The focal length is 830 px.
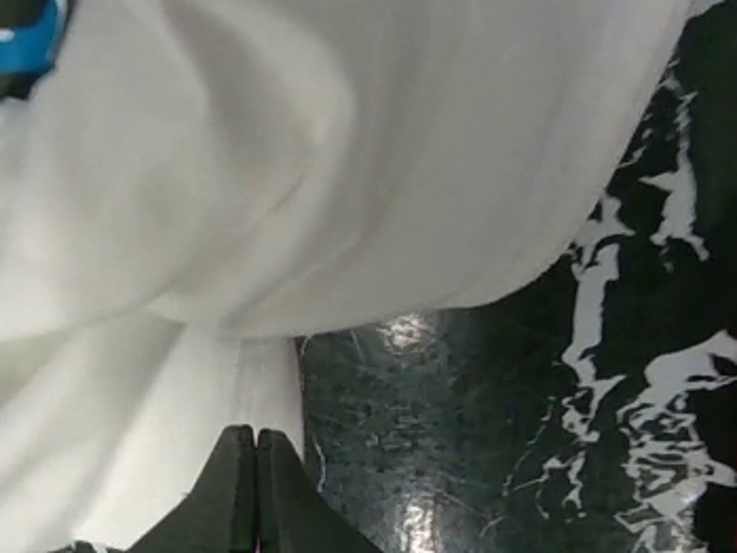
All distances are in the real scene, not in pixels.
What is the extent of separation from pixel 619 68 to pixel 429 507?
112 mm

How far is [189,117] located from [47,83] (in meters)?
0.031

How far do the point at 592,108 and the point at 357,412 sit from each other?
0.084 m

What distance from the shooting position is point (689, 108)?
16.5 centimetres

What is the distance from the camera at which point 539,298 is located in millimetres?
183

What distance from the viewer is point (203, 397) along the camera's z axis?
0.186m

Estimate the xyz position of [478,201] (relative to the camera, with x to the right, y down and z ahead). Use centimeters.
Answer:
(2.1, -1.5, 16.9)

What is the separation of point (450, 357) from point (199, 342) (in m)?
0.057

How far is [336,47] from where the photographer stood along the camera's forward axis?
0.493ft

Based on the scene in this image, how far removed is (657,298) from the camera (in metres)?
0.182

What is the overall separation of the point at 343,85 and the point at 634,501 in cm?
12.5

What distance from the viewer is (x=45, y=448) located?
18.8 cm

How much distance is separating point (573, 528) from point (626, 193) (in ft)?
0.290

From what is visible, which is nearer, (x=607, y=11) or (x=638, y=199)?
(x=607, y=11)

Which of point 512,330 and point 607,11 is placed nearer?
point 607,11

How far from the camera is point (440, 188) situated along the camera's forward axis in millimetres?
167

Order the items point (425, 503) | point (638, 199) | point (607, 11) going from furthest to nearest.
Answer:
1. point (425, 503)
2. point (638, 199)
3. point (607, 11)

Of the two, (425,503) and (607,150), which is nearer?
(607,150)

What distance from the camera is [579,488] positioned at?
205 mm

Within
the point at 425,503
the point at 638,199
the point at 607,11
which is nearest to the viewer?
the point at 607,11

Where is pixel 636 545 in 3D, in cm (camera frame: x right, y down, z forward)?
(6.7, 6.8, 21.2)

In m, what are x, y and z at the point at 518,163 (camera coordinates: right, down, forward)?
(0.028, -0.022, 0.166)

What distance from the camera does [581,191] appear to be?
169 mm
